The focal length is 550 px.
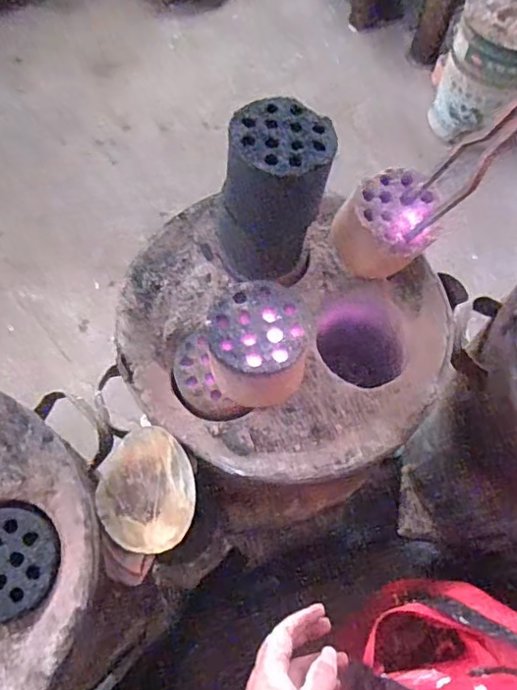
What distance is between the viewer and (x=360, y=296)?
685mm

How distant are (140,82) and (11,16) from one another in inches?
24.30

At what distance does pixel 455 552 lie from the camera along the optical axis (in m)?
0.99

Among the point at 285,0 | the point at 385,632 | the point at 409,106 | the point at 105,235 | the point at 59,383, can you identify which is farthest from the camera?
the point at 285,0

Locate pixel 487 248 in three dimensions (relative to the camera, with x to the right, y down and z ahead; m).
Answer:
(0.709, -0.301, 1.721)

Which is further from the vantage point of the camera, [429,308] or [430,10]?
[430,10]

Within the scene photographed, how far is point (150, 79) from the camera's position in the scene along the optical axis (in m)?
2.04

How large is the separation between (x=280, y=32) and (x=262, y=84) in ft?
1.00

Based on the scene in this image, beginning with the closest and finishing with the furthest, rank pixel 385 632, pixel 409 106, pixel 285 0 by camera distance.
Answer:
1. pixel 385 632
2. pixel 409 106
3. pixel 285 0

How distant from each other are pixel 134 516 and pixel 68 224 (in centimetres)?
132.7

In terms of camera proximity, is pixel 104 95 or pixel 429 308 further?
pixel 104 95

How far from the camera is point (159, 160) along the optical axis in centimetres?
185.5

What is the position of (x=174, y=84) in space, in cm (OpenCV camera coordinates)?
(-30.8, -95.5, 202.9)

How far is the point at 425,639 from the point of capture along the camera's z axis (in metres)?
0.51

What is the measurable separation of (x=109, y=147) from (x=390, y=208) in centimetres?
151.9

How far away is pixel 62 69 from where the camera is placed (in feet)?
6.65

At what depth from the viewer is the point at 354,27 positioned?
7.108 ft

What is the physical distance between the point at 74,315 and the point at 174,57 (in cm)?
114.1

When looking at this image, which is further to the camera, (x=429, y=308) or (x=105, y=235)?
(x=105, y=235)

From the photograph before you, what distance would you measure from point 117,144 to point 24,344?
0.77 m

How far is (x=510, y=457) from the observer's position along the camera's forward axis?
82.4 centimetres

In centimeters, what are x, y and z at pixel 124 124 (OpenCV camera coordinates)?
(-46.5, -76.5, 192.4)

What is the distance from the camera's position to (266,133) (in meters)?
0.51
